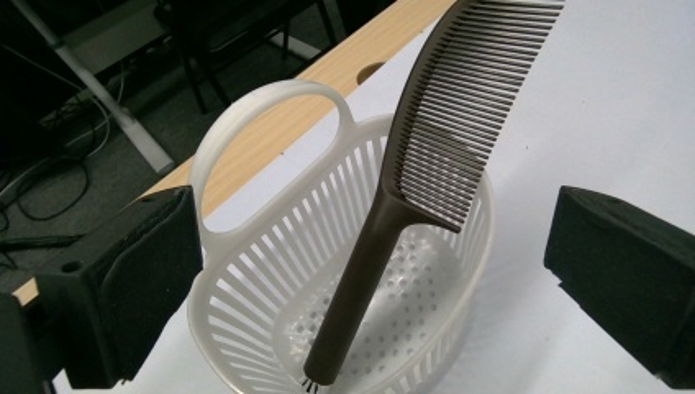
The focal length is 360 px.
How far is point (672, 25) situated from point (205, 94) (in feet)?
4.848

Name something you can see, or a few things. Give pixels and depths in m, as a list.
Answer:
- small white slatted basket [271, 271]: 0.189 m
- looped handle [263, 105]: 0.133 m
- dark brown comb [426, 155]: 0.160 m

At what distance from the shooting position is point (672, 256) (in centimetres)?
6.1

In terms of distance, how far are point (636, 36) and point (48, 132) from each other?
152.8cm

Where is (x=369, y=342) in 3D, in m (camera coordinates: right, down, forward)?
(0.013, 0.084, 0.205)

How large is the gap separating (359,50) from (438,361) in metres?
0.344

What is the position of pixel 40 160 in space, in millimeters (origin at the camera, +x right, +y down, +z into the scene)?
(-1195, -144, 1371)

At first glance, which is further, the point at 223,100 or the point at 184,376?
the point at 223,100

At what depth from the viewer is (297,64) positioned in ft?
4.867

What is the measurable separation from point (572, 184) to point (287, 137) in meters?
0.238

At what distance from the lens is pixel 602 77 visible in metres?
0.299

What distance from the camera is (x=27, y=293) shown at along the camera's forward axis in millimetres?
298

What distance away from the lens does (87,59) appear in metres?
1.225

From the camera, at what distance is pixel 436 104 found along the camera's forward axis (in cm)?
15.4

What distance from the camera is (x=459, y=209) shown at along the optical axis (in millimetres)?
155

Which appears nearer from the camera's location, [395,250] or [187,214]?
[187,214]

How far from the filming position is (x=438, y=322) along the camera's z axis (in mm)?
206
